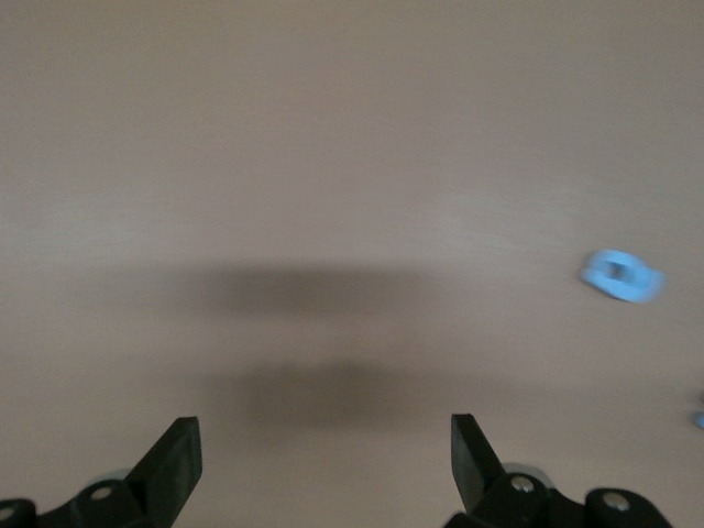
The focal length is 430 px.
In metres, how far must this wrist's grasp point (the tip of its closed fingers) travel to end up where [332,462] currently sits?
0.12

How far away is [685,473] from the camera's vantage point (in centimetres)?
24.0

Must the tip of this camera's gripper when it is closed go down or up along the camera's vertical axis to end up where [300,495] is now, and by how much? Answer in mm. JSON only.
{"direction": "down", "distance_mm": 85}

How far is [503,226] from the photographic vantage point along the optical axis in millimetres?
250

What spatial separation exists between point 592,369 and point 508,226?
9.6cm

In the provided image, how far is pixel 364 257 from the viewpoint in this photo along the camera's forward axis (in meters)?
0.26

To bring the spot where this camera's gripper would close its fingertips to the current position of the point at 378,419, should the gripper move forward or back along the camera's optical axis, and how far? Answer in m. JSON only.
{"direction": "forward", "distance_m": 0.097}

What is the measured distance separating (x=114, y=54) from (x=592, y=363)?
1.167ft

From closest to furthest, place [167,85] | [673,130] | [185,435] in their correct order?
1. [185,435]
2. [673,130]
3. [167,85]

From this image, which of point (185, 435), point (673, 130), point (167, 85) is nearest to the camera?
point (185, 435)

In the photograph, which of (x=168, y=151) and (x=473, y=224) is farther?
(x=168, y=151)

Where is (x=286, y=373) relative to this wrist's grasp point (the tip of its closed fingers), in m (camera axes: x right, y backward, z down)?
(-0.032, -0.103, 0.008)

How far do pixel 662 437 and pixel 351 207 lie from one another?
8.80 inches

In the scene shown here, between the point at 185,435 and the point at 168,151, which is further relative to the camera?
the point at 168,151

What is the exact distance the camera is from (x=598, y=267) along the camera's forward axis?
0.800ft

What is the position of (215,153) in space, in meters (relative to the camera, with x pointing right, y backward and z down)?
(-0.089, -0.270, -0.071)

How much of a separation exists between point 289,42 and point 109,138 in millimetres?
134

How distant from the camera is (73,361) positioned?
282 millimetres

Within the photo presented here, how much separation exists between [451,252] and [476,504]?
0.544ft

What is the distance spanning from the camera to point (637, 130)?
0.791ft

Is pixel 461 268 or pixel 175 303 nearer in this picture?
pixel 461 268

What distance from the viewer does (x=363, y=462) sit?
0.26m

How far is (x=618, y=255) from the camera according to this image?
242mm

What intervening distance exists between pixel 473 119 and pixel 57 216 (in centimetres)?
27.7

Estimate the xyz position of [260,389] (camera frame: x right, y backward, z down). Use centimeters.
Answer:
(-6.0, -26.8, 7.8)

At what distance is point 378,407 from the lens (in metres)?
0.26

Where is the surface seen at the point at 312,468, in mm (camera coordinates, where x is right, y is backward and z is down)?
(-26, -265, 127)
